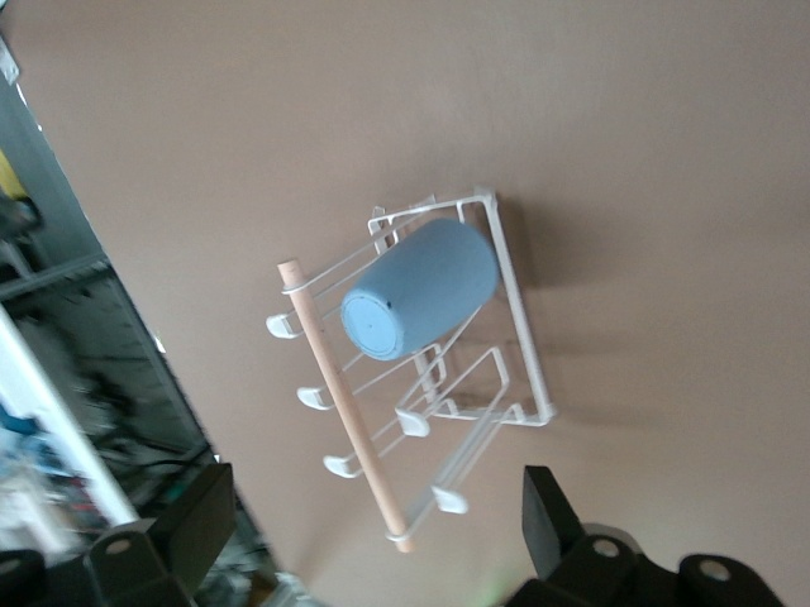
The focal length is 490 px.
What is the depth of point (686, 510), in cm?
44.0
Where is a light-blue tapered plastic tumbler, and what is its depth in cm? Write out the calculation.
Position in the image: (437, 277)
Edges: (354, 341), (484, 239)
Size in pixels = √((484 - 354)² + (341 - 239)²) = 165 px
Physical size ≈ 11.8 cm
Depth = focal length · physical size / size in pixels = 490 · 11.8 / 165 = 35.0 cm
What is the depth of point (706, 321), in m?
0.356
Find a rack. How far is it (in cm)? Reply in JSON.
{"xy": [437, 372], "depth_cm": 53.8}
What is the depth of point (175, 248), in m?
0.721
